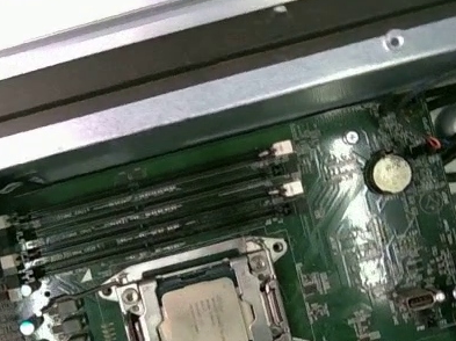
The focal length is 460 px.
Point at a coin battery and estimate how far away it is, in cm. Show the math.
Pixel: (389, 172)
Edge pixels: (388, 152), (388, 194)
Span in pixels = 194 - 152 = 42 px
True span ≈ 2.2 cm
Depth = focal length × true span / span in pixels = 460 × 2.2 / 42 = 24.1 cm
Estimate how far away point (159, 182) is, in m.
0.245
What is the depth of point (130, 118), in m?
0.098
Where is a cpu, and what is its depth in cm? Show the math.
Pixel: (205, 319)
Edge pixels: (162, 316), (251, 321)
Span in pixels = √((251 - 162)² + (321 - 316)²) = 89 px
True span ≈ 4.6 cm
Depth = focal length × true span / span in pixels = 460 × 4.6 / 89 = 23.8 cm
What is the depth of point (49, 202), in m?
0.248
